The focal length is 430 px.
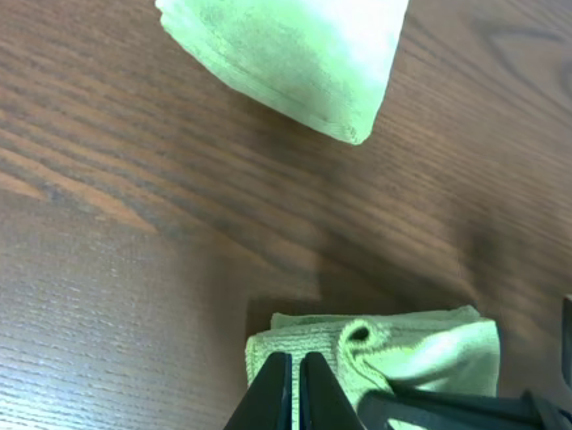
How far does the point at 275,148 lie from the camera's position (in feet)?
0.922

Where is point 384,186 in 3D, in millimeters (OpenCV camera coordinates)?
(70, -20, 302)

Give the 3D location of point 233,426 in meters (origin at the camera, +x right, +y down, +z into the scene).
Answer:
(-0.008, 0.031, 0.061)

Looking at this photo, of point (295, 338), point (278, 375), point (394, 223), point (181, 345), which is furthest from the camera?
point (394, 223)

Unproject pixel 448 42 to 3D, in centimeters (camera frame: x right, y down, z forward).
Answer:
(13.4, -14.2, 34.8)

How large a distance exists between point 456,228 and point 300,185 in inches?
4.93

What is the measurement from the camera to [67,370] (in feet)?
0.721

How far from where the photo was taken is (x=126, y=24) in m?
0.266

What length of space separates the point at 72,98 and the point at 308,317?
0.189 metres

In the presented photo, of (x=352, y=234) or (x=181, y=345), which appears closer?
(x=181, y=345)

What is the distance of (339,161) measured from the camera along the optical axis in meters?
0.294

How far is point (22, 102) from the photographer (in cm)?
23.9

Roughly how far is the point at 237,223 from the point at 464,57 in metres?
0.240

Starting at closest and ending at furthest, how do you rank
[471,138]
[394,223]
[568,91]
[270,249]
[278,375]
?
[278,375] → [270,249] → [394,223] → [471,138] → [568,91]

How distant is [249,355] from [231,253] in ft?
0.199

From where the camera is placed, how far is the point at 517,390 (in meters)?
0.304

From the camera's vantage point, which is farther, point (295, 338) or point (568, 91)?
point (568, 91)

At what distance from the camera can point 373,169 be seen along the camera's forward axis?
30.2 cm

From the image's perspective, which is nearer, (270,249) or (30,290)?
(30,290)

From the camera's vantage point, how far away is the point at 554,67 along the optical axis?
1.260 ft

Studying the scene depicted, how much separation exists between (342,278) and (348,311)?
0.85 inches

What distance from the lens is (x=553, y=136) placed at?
1.200 feet

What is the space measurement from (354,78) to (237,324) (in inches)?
6.77
